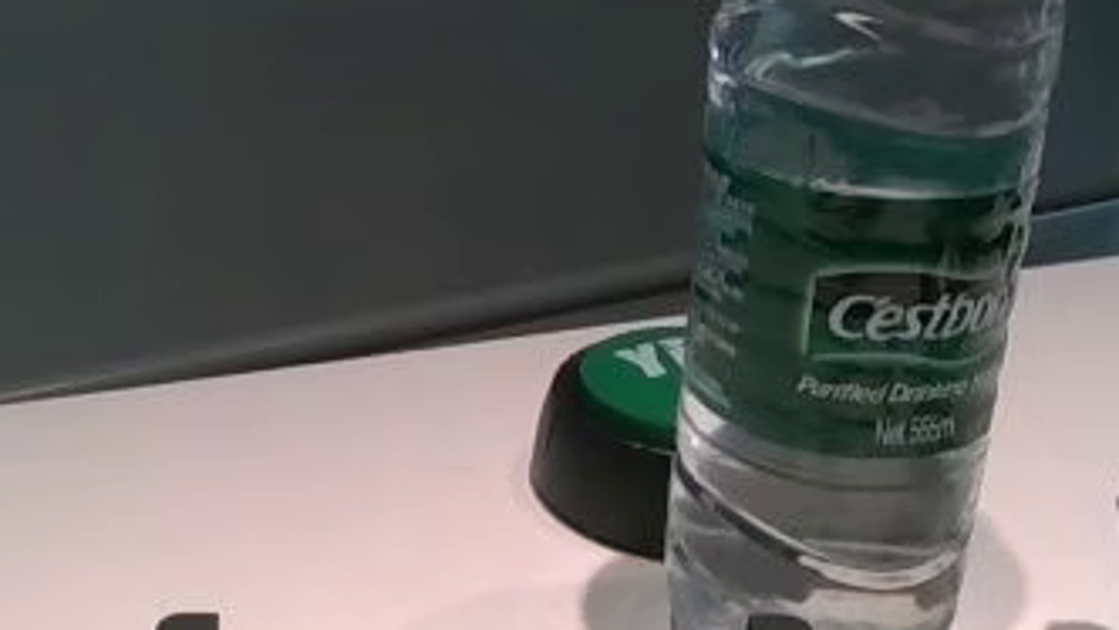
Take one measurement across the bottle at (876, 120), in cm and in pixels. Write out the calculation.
Actual span ≈ 6.1 cm
Edge pixels: (705, 92), (1041, 147)
Apparent span = sqrt((1041 - 705)^2 + (147 - 92)^2) = 340 px
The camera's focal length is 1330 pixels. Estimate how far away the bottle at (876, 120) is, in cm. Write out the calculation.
Depth = focal length * actual span / apparent span = 1330 * 6.1 / 340 = 23.9 cm
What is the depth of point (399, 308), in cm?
84.2
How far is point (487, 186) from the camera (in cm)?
93.7
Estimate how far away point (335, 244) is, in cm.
91.3
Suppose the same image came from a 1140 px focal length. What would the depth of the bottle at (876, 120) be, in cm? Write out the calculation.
Depth = focal length * actual span / apparent span = 1140 * 6.1 / 340 = 20.5 cm
